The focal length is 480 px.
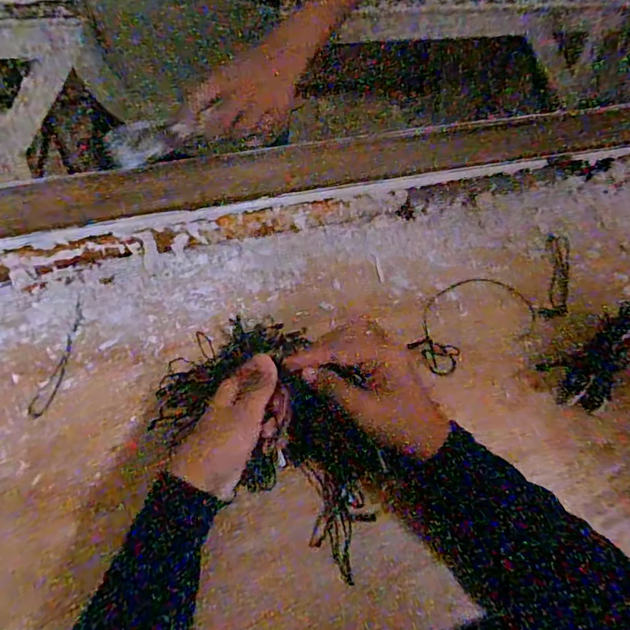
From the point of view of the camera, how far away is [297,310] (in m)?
0.56

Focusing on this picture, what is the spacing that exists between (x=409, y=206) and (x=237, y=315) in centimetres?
29.8

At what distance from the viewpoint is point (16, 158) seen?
138.0 cm

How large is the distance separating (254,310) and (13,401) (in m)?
0.25

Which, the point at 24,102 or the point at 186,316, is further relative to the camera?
the point at 24,102

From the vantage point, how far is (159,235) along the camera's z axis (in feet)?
1.96

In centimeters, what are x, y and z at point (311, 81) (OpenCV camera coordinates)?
(-0.5, -30.7, 59.7)

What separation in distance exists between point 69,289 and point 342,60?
17.35 inches

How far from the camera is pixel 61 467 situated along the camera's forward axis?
0.45m

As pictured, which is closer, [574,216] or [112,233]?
[112,233]

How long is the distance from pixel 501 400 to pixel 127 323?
1.361 feet

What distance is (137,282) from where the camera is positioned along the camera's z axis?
588 mm

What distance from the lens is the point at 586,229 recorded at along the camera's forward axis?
0.64m

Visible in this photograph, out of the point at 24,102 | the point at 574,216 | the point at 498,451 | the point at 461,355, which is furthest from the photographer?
the point at 24,102

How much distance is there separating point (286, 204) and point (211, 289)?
5.81 inches

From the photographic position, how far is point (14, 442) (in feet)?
1.52

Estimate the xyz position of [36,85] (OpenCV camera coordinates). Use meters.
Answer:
(-0.743, -0.616, 1.261)

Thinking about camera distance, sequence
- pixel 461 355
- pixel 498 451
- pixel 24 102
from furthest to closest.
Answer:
pixel 24 102
pixel 461 355
pixel 498 451

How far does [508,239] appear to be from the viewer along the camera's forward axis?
2.143 feet

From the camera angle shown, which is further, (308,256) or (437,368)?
(308,256)

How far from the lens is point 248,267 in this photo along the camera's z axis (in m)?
0.60

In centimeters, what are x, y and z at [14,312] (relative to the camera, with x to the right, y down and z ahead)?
(-33.6, -0.6, 55.9)

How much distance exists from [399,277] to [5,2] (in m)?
1.21
